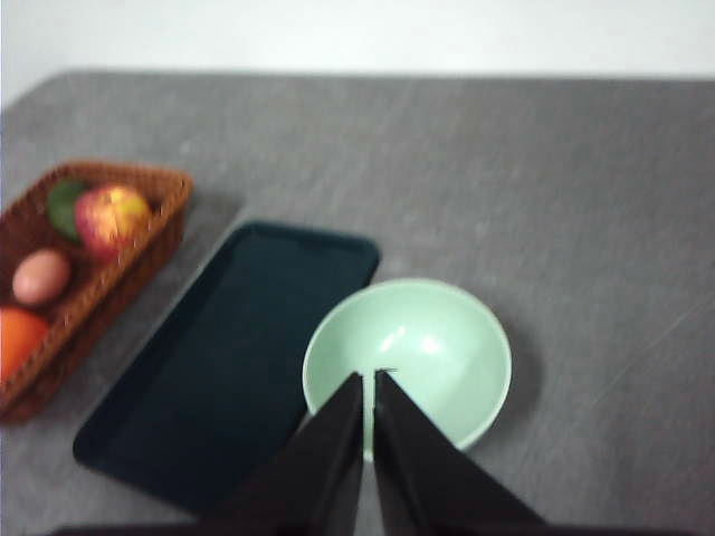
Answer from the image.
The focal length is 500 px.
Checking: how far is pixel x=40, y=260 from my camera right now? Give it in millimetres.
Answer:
about 481 millimetres
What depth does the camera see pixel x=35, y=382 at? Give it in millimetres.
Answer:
about 395 millimetres
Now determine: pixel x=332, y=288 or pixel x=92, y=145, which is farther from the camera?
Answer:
pixel x=92, y=145
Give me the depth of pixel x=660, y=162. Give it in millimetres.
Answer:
about 492 millimetres
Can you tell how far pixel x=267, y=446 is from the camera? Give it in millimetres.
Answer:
about 362 millimetres
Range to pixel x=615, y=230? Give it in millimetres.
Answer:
about 445 millimetres
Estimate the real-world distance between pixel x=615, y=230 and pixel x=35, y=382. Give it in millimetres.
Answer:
about 493 millimetres
